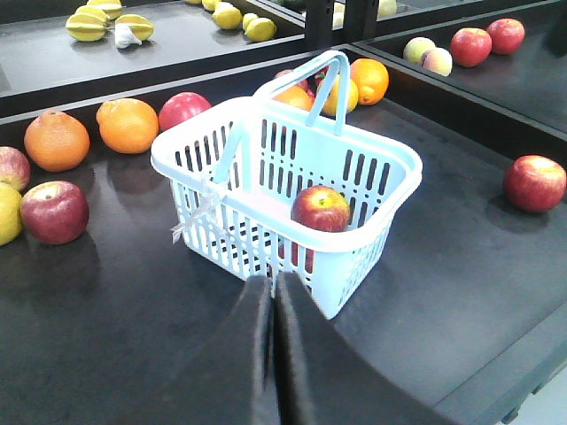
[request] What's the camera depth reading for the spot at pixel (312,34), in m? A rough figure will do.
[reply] 1.01 metres
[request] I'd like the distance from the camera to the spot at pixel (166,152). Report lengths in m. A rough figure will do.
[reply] 0.51 metres
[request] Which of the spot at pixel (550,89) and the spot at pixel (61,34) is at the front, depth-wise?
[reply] the spot at pixel (550,89)
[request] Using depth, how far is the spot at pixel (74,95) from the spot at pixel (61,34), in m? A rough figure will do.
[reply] 0.54 metres
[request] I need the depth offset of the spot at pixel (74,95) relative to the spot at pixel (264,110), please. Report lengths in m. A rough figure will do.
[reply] 0.24 metres
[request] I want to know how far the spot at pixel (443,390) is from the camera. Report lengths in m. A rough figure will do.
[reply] 0.43 metres
